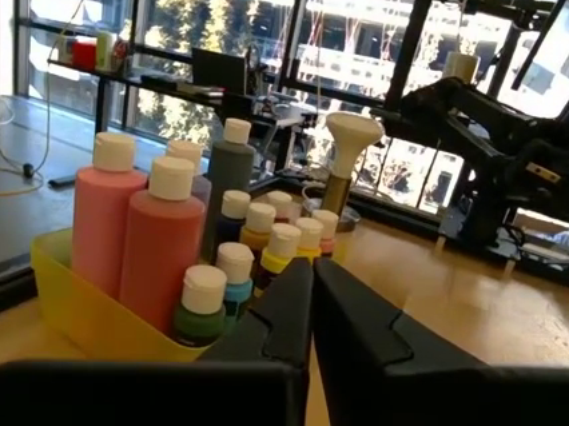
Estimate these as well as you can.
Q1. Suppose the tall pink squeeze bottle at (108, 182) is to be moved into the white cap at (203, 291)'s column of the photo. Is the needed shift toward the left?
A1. No.

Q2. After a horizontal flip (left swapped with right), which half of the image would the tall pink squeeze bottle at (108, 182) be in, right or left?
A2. Right.

